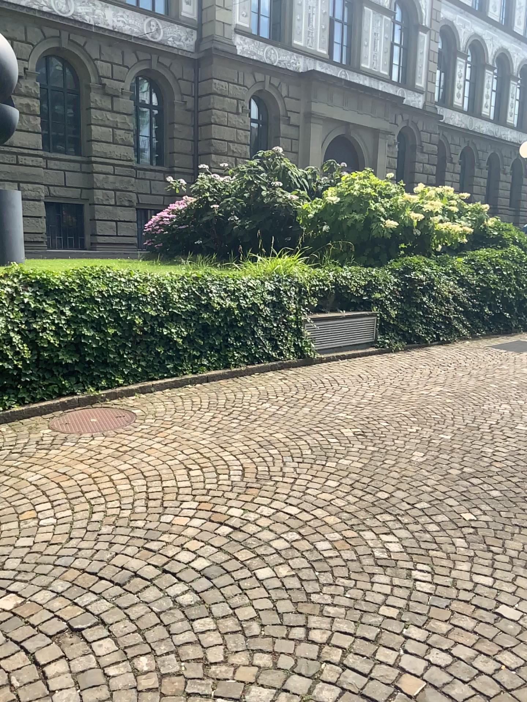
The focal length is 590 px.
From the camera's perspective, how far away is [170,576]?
2.88 m

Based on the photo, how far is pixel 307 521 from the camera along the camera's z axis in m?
3.52

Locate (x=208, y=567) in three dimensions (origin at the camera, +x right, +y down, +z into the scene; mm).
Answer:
(-272, 1136, 2967)

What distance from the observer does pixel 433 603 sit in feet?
8.88

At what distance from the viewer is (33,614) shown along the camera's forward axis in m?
2.61

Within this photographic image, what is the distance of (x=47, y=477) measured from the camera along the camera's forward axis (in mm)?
4105

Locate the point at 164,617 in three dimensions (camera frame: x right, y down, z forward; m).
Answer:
(-0.43, 1.20, 2.58)

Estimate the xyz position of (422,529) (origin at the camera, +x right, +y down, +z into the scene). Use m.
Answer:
(0.94, 1.09, 3.45)

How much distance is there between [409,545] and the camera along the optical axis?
324 centimetres

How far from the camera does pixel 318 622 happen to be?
2.55 meters

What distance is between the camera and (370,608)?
8.71 ft

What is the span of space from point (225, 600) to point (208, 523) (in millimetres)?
760

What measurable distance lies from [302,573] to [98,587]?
99 centimetres

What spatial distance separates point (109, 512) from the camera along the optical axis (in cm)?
353
